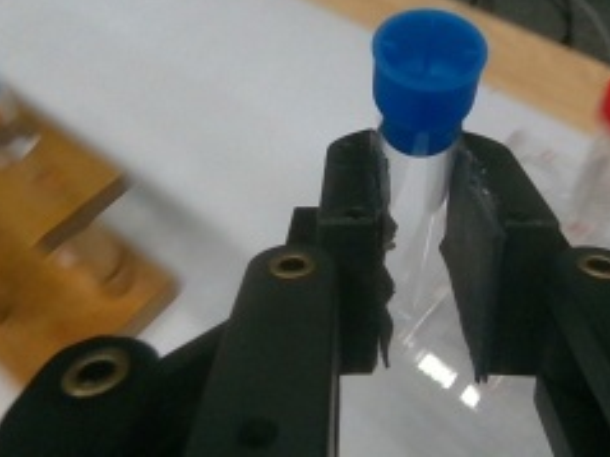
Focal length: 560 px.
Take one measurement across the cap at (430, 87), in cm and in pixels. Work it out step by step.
True size ≈ 2.0 cm
Opposite edges: (430, 11), (430, 154)
Size in pixels = 154 − 11 = 143 px
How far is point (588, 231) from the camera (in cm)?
19.6
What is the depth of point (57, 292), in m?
0.24
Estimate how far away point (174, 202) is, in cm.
28.7
